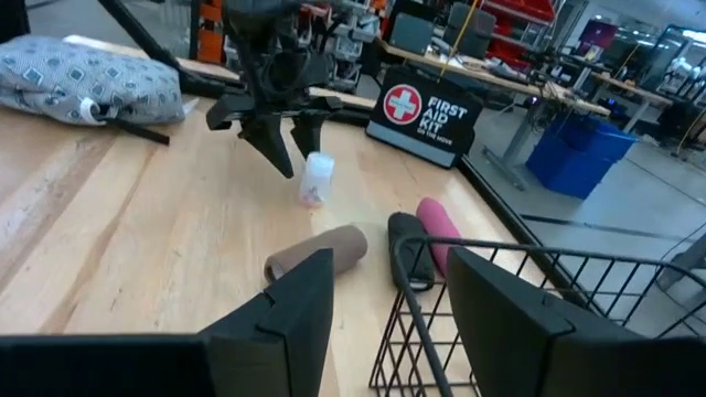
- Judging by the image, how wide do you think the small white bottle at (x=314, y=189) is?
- 34 mm
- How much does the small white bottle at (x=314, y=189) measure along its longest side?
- 67 mm
